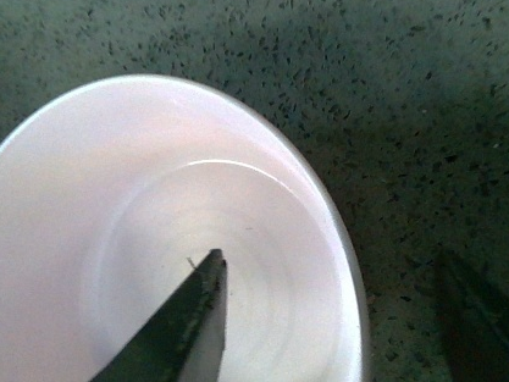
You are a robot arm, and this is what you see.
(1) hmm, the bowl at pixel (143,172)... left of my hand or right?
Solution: Left
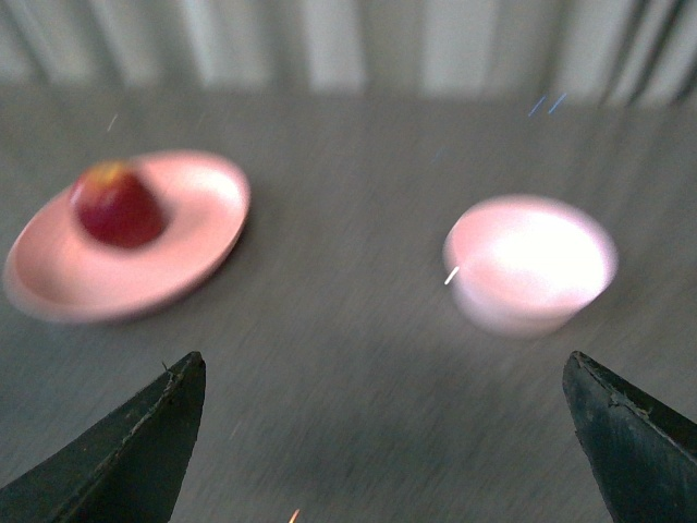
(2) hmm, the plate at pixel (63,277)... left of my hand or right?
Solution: Left
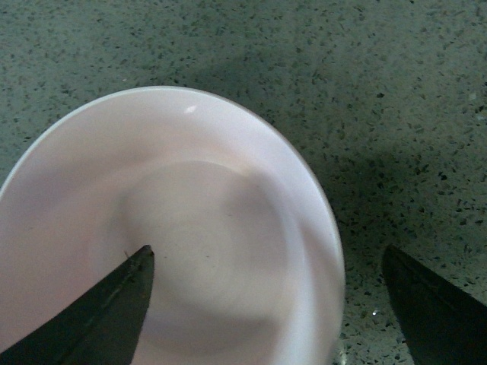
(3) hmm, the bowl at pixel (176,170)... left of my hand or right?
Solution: Left
